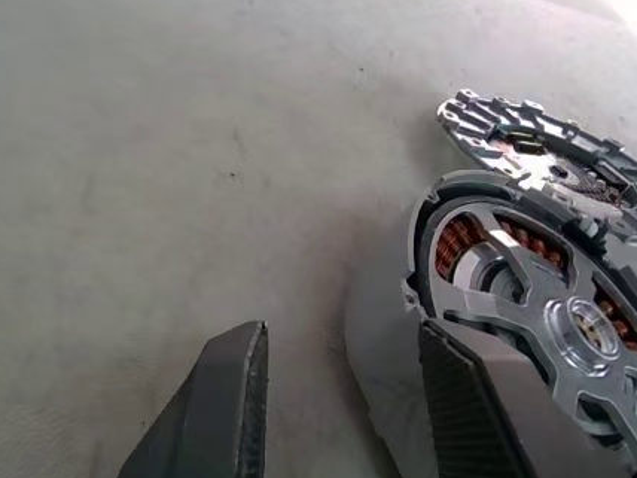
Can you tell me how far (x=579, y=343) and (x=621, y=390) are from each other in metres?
0.014

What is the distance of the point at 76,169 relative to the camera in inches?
4.99

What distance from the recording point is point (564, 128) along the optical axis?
231 millimetres

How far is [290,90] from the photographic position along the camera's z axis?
0.190 metres

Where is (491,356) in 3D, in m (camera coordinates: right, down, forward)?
(0.023, 0.016, 0.078)

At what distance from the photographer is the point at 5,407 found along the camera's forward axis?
8.9 cm

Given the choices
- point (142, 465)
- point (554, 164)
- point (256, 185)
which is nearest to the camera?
point (142, 465)

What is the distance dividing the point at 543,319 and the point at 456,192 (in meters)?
0.044

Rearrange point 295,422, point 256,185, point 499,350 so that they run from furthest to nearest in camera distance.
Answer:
point 256,185
point 295,422
point 499,350

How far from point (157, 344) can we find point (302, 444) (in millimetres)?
34

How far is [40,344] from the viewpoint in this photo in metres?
0.098

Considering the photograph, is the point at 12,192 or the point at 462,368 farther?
the point at 12,192

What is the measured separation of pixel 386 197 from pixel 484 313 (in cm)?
6.9

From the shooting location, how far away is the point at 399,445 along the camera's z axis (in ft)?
0.355

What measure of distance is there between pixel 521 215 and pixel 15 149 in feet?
0.414

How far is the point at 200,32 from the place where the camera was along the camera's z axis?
0.608 feet

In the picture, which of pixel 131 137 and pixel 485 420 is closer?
pixel 485 420

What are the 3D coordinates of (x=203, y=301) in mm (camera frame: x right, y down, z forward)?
(-24, 13, 121)

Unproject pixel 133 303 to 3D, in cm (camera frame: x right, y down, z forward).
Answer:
(-3.6, 1.3, 11.3)

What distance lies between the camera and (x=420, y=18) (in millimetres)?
280

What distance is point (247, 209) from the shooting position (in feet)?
0.478

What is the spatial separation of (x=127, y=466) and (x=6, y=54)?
11.7cm

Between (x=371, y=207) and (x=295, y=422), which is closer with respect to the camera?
(x=295, y=422)
